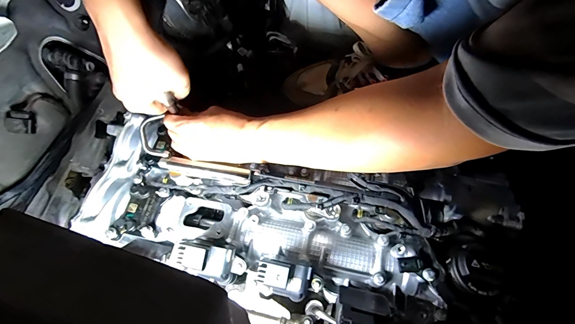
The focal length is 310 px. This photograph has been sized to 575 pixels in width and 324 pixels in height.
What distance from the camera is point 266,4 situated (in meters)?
0.595

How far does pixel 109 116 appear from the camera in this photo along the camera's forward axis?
0.438 metres

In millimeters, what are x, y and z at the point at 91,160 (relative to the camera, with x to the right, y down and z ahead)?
(-264, -2, 415)

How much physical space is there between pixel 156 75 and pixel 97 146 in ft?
0.559

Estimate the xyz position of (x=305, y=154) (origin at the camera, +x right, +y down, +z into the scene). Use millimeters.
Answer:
(19, -8, 310)

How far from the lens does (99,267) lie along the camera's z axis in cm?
20.2

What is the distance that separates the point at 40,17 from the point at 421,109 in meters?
0.615

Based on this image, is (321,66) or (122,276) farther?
(321,66)

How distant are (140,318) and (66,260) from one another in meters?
0.065

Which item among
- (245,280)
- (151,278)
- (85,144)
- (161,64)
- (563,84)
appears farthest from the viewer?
(85,144)

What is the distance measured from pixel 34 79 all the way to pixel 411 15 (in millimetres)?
579

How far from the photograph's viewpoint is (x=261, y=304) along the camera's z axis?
35.8 cm

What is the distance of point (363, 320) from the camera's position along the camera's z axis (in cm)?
30.6

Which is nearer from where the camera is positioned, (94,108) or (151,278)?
(151,278)

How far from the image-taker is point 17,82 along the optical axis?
18.96 inches

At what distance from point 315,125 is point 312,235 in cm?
16.5

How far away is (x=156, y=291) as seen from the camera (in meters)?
0.196

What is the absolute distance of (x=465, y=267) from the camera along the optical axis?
307 millimetres

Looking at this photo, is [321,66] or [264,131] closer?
[264,131]

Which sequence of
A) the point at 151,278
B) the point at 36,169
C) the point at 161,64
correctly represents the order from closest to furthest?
the point at 151,278 < the point at 161,64 < the point at 36,169

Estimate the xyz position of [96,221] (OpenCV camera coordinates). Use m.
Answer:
(-0.242, 0.076, 0.391)

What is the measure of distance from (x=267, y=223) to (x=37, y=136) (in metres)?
0.421

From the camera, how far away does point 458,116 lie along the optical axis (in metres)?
0.182
